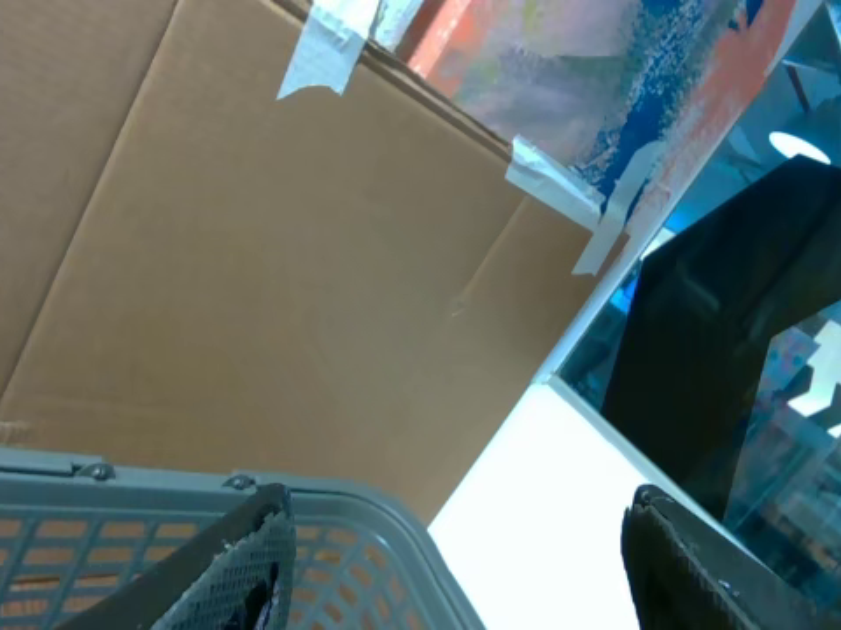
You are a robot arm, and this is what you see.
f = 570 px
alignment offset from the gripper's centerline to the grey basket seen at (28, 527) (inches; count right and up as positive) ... -10.5, -8.0
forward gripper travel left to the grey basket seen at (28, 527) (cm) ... 18.7
